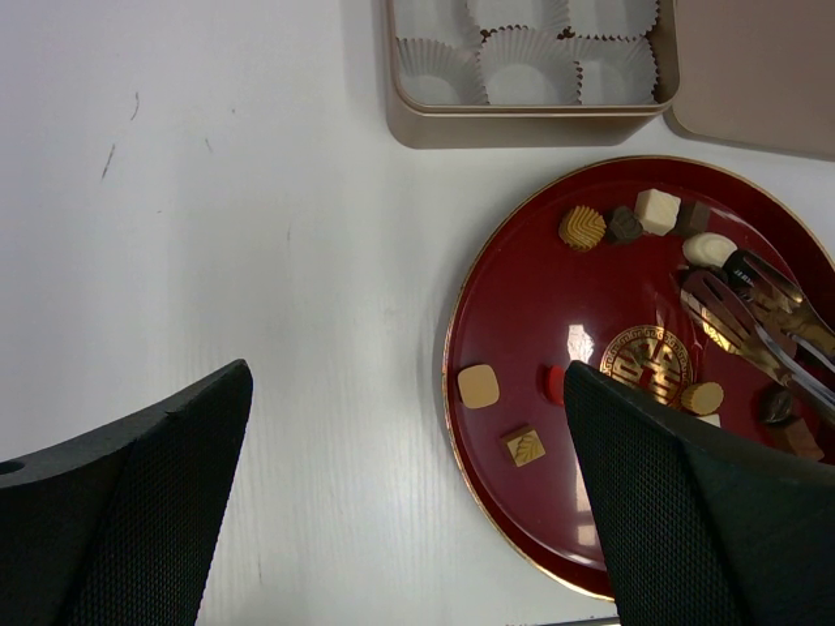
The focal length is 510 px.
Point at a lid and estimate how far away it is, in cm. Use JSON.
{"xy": [754, 58], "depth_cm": 38.8}
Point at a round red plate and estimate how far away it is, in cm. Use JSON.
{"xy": [543, 305], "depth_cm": 35.5}
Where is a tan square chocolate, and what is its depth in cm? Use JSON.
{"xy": [476, 381], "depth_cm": 33.8}
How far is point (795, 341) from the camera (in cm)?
35.9
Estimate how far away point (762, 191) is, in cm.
35.2
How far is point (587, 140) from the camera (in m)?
0.36
